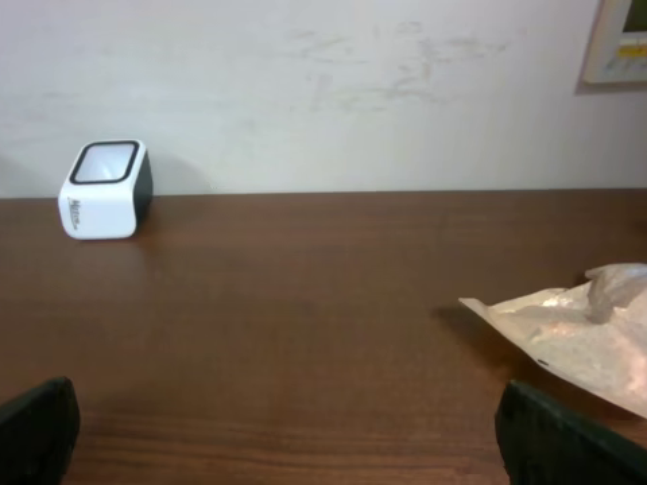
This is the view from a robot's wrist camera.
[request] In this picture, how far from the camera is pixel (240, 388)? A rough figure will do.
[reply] roughly 32 cm
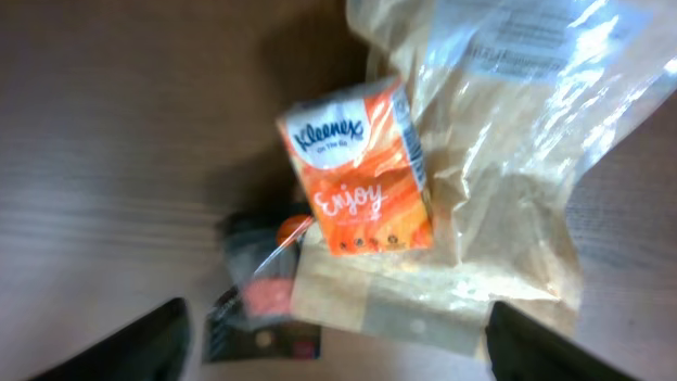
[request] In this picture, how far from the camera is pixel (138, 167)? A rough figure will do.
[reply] roughly 20 cm
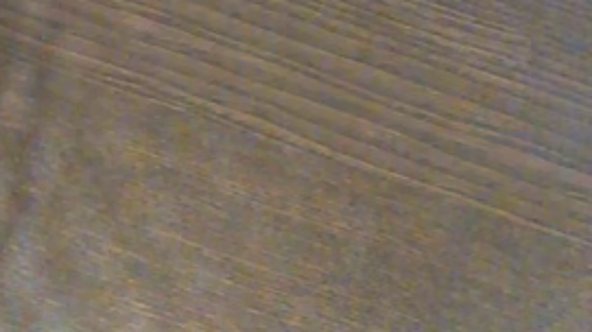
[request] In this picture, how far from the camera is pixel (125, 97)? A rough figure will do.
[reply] roughly 27 cm
